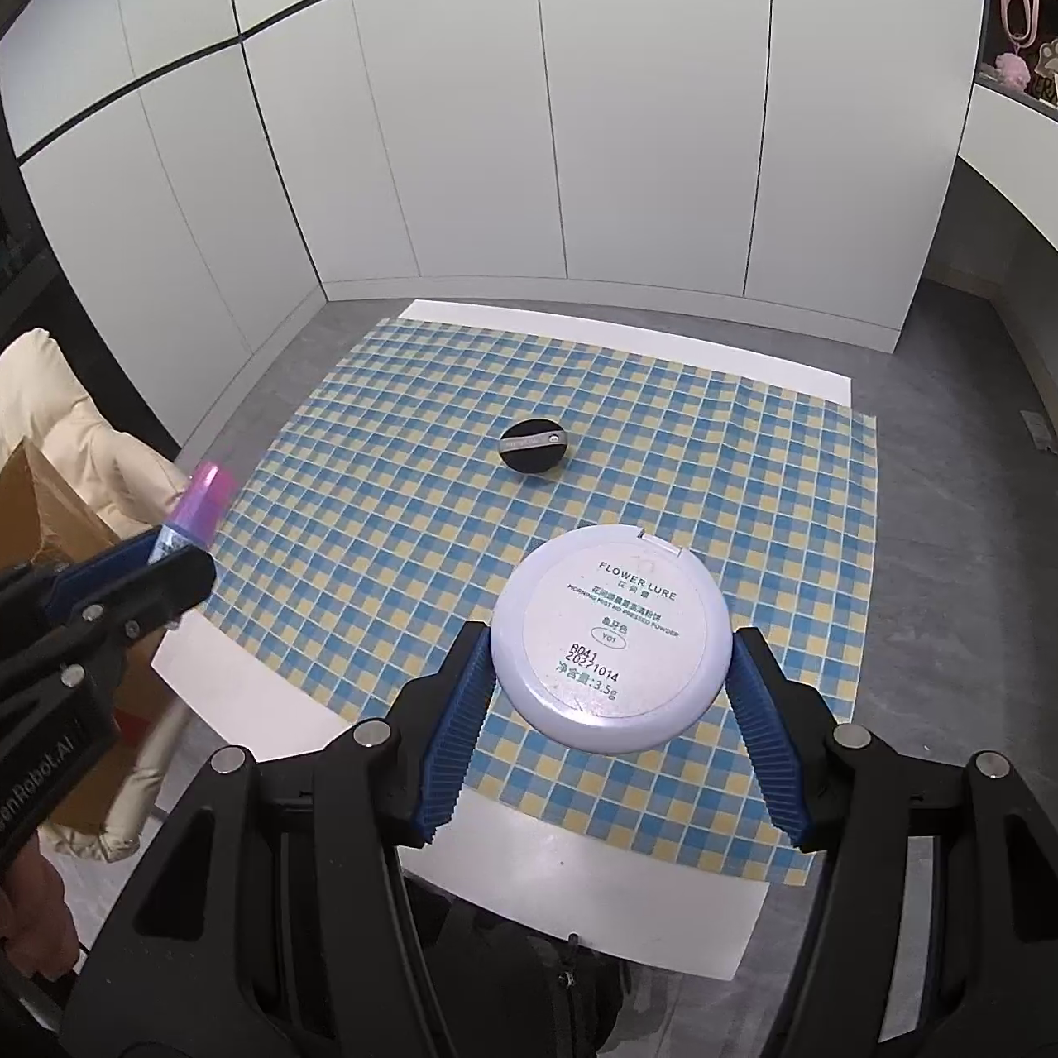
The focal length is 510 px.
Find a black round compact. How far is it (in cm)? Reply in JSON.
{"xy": [532, 447], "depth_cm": 40.2}
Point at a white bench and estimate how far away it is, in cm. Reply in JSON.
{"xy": [629, 877], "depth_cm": 24.8}
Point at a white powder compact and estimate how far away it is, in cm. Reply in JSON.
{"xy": [610, 637], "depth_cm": 11.0}
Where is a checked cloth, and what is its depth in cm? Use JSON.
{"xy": [406, 513], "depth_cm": 40.8}
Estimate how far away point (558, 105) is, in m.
0.87
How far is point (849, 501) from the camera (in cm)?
39.4
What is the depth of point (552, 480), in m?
0.42
